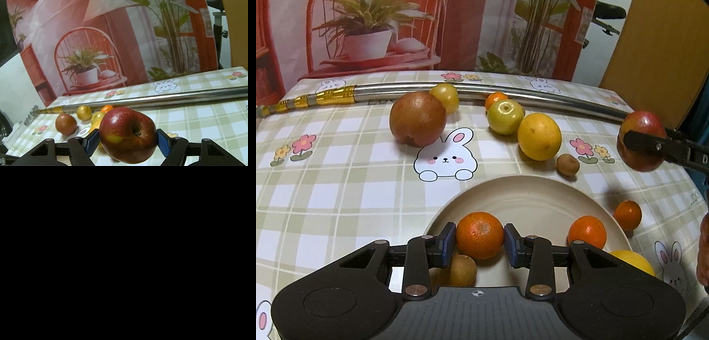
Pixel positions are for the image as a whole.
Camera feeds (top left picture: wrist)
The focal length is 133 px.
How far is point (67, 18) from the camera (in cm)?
55.4
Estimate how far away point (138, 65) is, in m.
0.657
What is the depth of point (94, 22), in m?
0.559
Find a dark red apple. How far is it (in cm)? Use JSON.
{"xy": [127, 132], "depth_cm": 11.3}
